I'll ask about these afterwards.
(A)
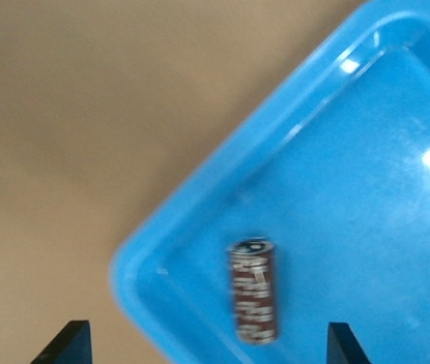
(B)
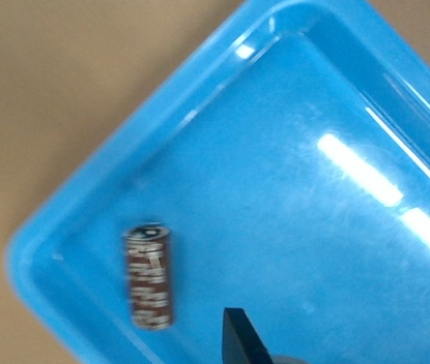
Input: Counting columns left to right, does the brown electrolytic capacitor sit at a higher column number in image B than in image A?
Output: no
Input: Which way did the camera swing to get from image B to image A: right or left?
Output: left
